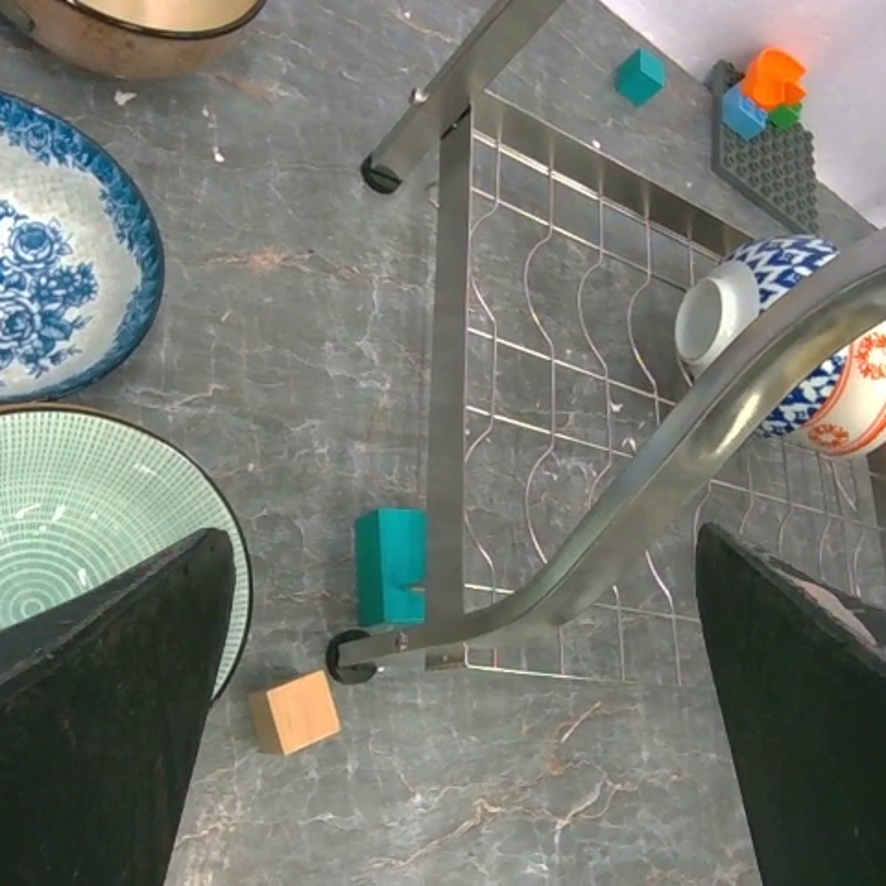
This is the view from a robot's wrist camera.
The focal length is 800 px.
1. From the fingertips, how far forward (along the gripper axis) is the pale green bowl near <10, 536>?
Approximately 6.4 centimeters.
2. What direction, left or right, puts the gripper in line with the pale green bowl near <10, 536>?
Left.
